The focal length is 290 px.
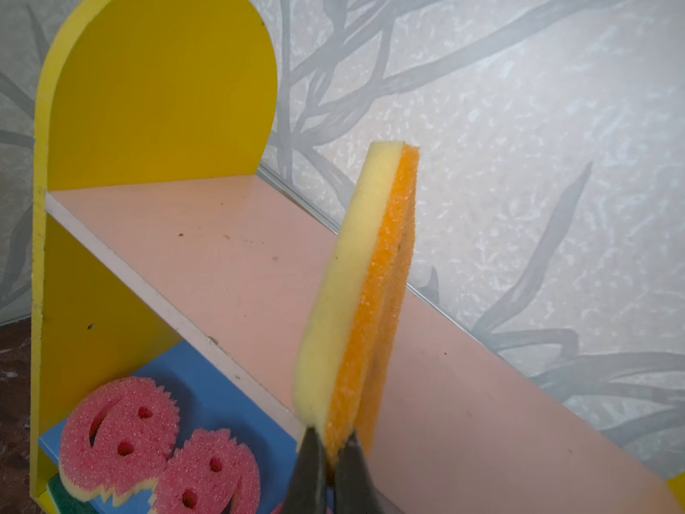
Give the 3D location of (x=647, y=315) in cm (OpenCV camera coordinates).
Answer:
(29.3, 5.2, 29.6)

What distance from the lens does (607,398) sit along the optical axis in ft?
1.062

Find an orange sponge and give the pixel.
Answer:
(370, 290)

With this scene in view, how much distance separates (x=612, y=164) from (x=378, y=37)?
26.5 centimetres

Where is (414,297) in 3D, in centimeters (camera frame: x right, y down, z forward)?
(7.3, 4.0, 30.1)

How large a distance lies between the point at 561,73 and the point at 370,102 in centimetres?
18.6

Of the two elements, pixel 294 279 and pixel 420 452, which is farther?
pixel 294 279

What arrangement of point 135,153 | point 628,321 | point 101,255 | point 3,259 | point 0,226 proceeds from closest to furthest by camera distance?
point 101,255, point 135,153, point 628,321, point 0,226, point 3,259

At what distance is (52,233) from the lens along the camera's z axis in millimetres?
171

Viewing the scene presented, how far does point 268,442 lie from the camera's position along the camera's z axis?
377 millimetres

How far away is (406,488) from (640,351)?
314 mm

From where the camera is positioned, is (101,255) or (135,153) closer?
(101,255)

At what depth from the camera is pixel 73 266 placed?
0.643ft

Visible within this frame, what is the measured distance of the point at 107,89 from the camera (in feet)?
0.512

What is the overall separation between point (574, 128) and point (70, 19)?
1.256ft

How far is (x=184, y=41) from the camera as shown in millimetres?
180

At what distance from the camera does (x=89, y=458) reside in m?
0.247

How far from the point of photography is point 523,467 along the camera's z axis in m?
0.193
